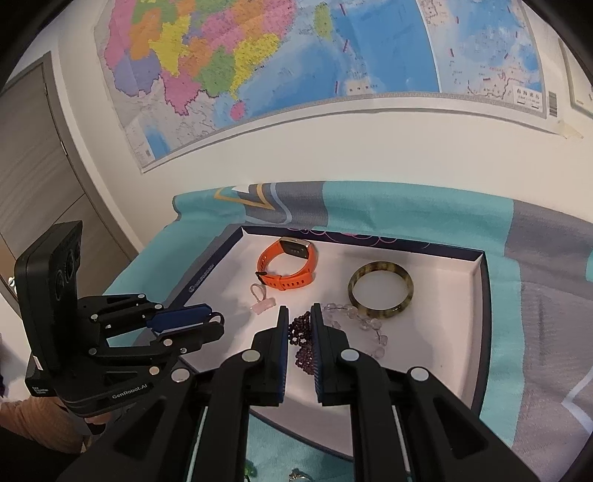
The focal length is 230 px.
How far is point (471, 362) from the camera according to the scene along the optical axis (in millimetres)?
120

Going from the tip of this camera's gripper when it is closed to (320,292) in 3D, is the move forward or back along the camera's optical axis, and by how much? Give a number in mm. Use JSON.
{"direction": "forward", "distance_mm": 93}

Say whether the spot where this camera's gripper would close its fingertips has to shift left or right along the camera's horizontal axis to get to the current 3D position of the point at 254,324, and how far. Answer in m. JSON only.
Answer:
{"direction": "left", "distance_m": 0.044}

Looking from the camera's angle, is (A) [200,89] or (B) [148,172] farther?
(B) [148,172]

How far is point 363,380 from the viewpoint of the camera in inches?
2.39

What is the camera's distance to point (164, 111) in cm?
34.9

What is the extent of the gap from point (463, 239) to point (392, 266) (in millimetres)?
115

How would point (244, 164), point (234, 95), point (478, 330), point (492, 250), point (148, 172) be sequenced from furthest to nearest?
point (148, 172) > point (244, 164) > point (234, 95) > point (492, 250) > point (478, 330)

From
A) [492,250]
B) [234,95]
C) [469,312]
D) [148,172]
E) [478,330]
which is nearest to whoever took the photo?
[478,330]

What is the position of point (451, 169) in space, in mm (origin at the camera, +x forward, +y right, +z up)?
(204, 178, 101)

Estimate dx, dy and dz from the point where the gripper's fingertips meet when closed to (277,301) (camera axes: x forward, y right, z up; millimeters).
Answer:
(100, -22, -10)

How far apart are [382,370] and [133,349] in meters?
0.149

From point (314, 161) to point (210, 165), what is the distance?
23.3 centimetres

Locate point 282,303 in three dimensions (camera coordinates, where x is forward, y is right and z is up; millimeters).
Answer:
(227, -15, -47)

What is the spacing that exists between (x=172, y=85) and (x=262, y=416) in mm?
513

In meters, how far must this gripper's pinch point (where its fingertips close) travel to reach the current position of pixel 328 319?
0.073

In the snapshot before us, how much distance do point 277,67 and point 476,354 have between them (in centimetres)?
36.2

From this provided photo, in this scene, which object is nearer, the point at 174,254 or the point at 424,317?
the point at 424,317

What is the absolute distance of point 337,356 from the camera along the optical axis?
0.074m

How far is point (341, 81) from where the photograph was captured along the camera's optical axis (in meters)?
0.198

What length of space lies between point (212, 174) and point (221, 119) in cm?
13.5

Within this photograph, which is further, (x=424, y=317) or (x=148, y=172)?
(x=148, y=172)

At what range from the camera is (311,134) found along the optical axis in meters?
0.268

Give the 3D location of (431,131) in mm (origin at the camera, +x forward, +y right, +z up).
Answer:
(189, 147, 137)

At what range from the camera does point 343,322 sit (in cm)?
18.4

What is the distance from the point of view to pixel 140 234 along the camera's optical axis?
1087mm

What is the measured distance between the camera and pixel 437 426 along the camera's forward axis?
0.039 metres
